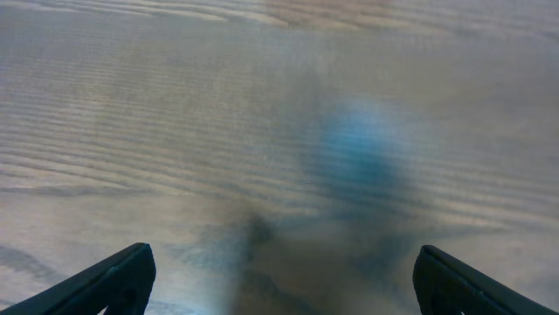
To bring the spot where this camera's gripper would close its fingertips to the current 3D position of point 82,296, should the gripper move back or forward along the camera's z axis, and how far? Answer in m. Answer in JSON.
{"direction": "back", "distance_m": 0.032}

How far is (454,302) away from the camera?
0.244 ft

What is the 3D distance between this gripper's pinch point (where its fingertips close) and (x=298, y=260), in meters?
0.09

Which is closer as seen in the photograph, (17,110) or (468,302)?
(468,302)

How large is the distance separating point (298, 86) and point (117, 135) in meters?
0.15

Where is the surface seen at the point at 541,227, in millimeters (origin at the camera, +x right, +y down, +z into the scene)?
(172, 46, 186)

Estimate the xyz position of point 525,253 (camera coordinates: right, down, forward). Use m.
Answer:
(0.156, 0.061, 0.180)

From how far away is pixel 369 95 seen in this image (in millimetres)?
236

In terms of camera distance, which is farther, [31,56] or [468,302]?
[31,56]

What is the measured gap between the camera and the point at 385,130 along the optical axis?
22.1 centimetres

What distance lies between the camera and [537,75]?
0.793 ft

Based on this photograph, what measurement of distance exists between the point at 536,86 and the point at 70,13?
1.457 feet

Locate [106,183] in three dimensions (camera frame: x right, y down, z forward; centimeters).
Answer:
(-12.8, 1.8, 20.6)

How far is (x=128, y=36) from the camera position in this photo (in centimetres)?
27.2

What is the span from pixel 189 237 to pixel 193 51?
0.17 m

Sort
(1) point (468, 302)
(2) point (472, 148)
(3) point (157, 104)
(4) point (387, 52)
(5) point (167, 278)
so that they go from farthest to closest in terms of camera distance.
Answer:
(4) point (387, 52)
(3) point (157, 104)
(2) point (472, 148)
(5) point (167, 278)
(1) point (468, 302)

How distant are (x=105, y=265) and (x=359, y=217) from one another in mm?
154

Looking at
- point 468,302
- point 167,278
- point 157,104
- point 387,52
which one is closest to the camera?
point 468,302

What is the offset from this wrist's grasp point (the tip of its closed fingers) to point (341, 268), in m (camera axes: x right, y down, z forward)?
(0.039, 0.035, 0.083)

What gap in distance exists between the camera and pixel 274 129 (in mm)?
222

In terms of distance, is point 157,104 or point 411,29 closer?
point 157,104

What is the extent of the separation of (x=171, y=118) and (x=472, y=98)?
0.814ft

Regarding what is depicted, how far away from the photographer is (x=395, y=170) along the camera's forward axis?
0.21 metres

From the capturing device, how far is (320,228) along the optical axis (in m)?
0.19

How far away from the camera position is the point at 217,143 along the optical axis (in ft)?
0.72

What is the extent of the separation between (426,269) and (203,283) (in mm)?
136

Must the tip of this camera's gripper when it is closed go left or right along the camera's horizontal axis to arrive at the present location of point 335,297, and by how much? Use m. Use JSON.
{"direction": "right", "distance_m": 0.034}
